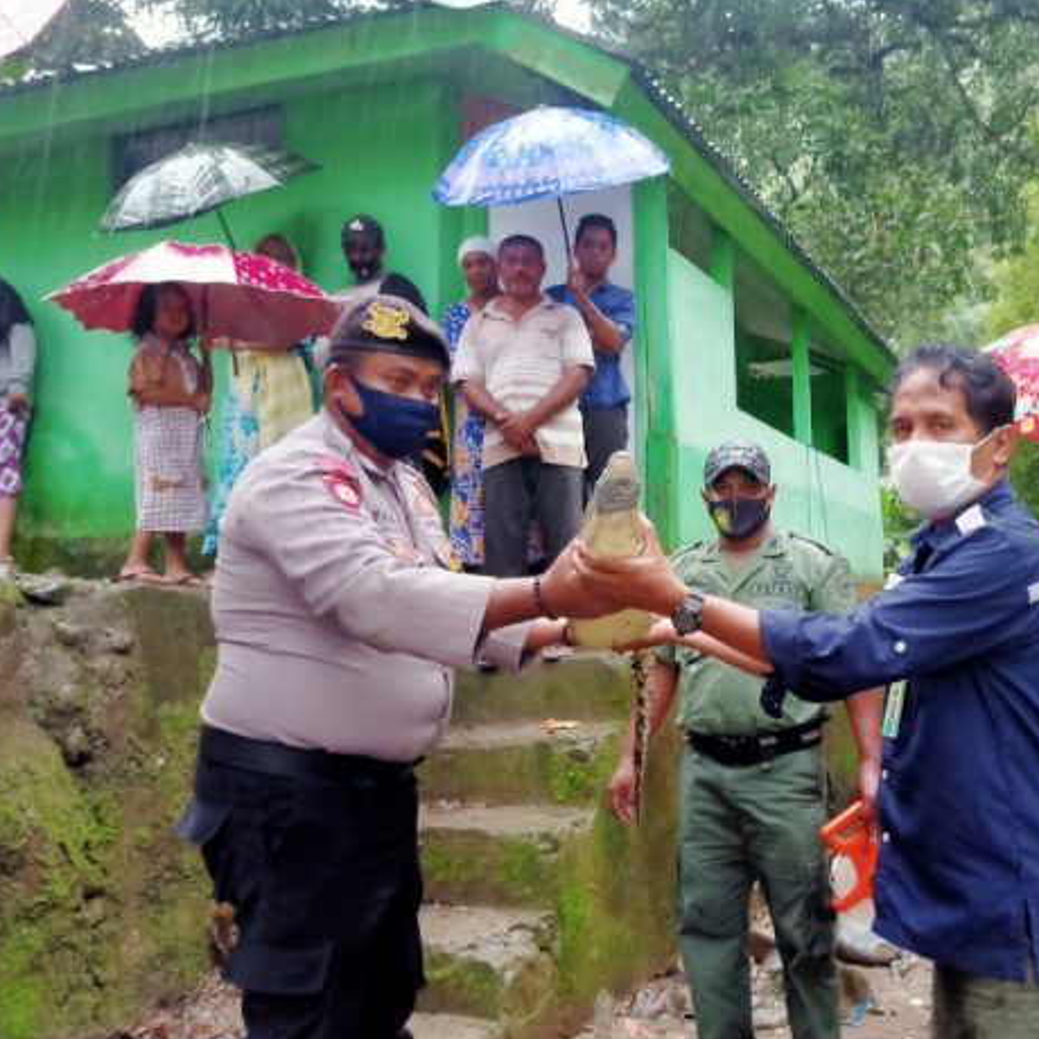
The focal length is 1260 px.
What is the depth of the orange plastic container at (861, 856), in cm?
315.8
